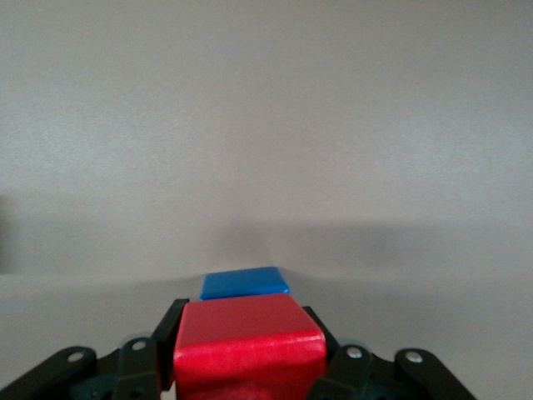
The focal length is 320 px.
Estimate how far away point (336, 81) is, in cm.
22.6
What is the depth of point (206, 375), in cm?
10.6
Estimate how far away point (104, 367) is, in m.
0.110
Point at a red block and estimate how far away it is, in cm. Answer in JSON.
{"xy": [249, 349], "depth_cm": 10.7}
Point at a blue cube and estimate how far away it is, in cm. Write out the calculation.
Position in the image: (243, 283)
Opposite edges: (202, 286), (284, 279)
Size in the image = √((284 − 202)² + (286 − 279)²) = 82 px
Physical size ≈ 4.8 cm
Distance = focal length × physical size ÷ size in the image = 320 × 4.8 ÷ 82 = 18.7 cm
